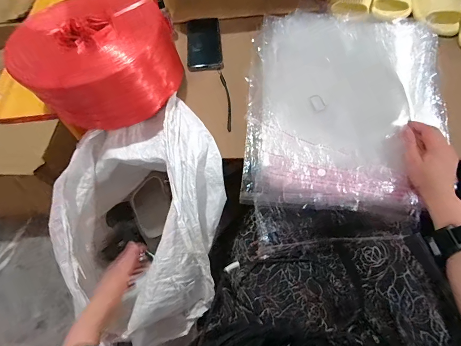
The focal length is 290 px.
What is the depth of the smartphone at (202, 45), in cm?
66.6
